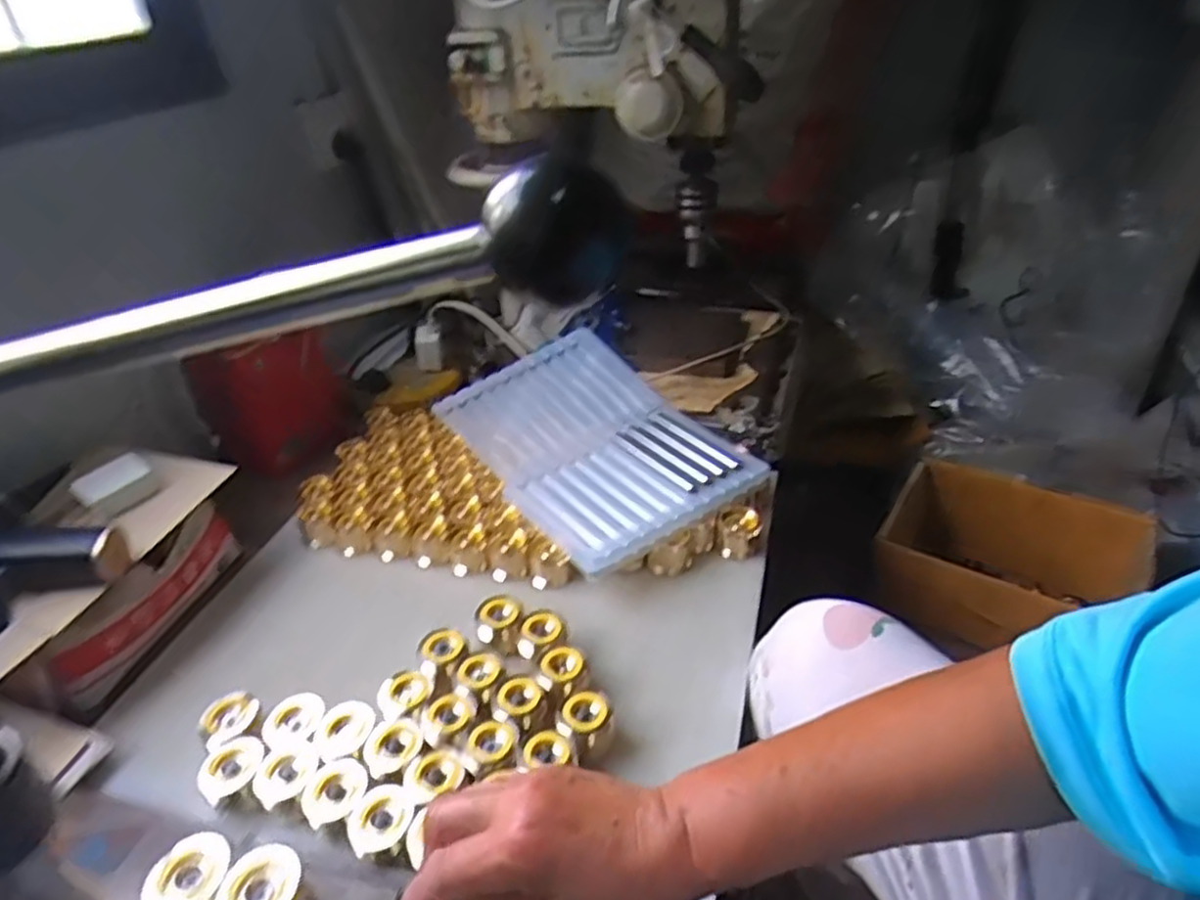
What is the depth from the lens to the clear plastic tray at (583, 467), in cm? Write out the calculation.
Edge pixels: (434, 406), (770, 475)
Real size parallel to the image plane ≈ 36.9 cm
Size in the image = √((770 − 434)² + (475 − 406)²) = 343 px
Focal length ≈ 740 px
Depth = focal length × real size ÷ size in the image = 740 × 36.9 ÷ 343 = 79.6 cm
